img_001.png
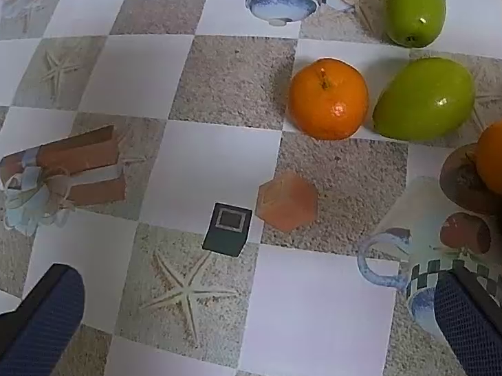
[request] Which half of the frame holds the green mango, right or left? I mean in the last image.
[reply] right
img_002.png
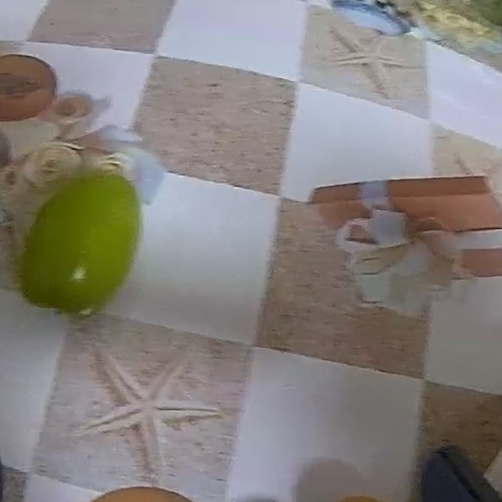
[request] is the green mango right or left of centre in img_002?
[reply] left
